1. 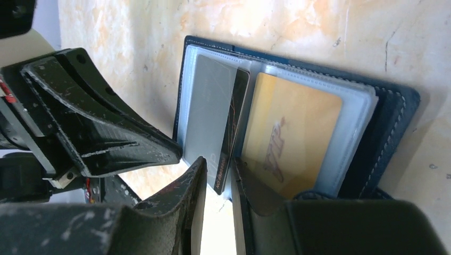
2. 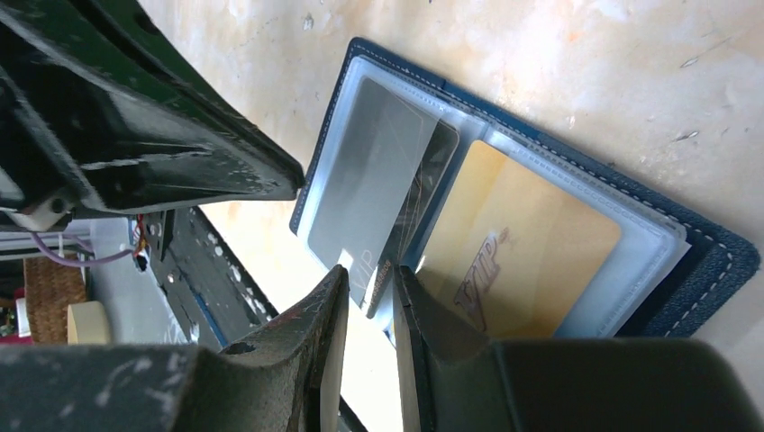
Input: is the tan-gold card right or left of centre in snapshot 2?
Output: right
